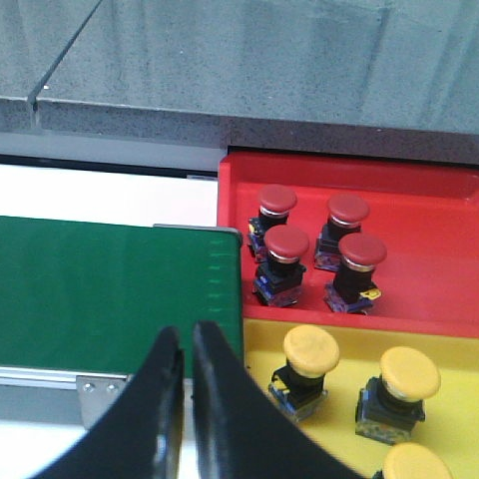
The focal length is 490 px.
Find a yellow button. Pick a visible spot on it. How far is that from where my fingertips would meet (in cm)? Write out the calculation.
Where the fingertips would meet: pixel (197, 362), depth ≈ 11.7 cm
Yellow button: pixel (310, 348), depth ≈ 33.2 cm
Forward = object depth − fingertip depth = 33.2 − 11.7 = 21.5 cm
Right of the fingertips ≈ 8.2 cm
Down from the fingertips ≈ 4.9 cm
Straight-line distance = √(forward² + right² + down²) = √(21.5² + 8.2² + 4.9²) = 23.5 cm
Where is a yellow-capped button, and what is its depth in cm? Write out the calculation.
Pixel: (408, 459)
Opposite edges: (384, 460), (441, 460)
Apparent span = 441 − 384 = 57 px
Actual span ≈ 3.2 cm
Distance = focal length × actual span / apparent span = 490 × 3.2 / 57 = 27.5 cm
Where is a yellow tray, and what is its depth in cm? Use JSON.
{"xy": [463, 429], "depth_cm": 37.3}
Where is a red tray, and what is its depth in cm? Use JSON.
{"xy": [439, 217], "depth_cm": 56.6}
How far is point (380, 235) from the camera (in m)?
0.537
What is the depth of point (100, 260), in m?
0.397
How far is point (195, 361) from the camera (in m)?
0.095
